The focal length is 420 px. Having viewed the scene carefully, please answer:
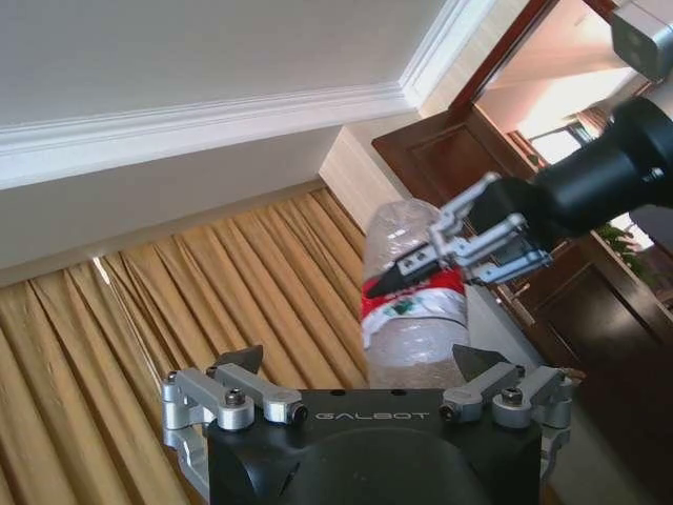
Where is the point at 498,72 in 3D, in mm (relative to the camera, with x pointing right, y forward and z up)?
(1030, 2631, 1187)

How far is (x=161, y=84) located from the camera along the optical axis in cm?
177.6

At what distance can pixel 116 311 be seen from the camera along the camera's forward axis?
7.115 ft

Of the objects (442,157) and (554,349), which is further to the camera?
(442,157)

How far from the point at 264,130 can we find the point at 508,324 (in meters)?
1.580

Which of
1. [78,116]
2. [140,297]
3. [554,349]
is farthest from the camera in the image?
[140,297]

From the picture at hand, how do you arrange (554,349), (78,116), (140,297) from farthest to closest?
(140,297) → (554,349) → (78,116)

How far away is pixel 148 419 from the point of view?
1.961 m

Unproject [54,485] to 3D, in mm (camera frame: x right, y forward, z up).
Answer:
(-1175, 1704, -944)

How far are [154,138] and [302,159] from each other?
0.940 metres

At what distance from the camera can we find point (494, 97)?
2.798 meters

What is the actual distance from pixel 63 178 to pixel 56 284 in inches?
31.98

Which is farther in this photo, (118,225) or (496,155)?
(496,155)

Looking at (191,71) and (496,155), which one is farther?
(496,155)

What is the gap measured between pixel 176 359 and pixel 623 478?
221.4 centimetres

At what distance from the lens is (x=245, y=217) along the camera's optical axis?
287.8 cm

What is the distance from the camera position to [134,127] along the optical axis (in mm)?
1794

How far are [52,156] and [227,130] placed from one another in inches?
29.66

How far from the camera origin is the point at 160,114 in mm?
1883

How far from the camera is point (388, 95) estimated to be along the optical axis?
9.332 ft

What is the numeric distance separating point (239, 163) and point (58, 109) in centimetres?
82.0

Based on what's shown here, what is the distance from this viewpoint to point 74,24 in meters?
1.362

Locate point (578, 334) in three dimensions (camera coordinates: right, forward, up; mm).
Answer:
(1188, 2028, -376)
